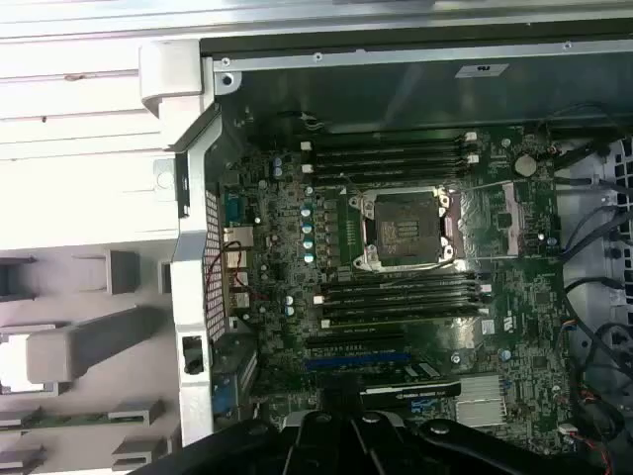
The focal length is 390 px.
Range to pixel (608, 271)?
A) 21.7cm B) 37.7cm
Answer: B)
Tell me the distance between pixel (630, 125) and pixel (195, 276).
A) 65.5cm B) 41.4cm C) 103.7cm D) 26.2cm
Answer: B)
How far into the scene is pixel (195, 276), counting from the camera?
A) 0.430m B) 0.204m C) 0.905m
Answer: B)
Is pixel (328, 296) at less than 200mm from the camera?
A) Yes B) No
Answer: B)
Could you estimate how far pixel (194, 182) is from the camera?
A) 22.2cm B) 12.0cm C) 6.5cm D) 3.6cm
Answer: A)
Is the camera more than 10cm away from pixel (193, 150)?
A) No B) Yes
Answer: B)
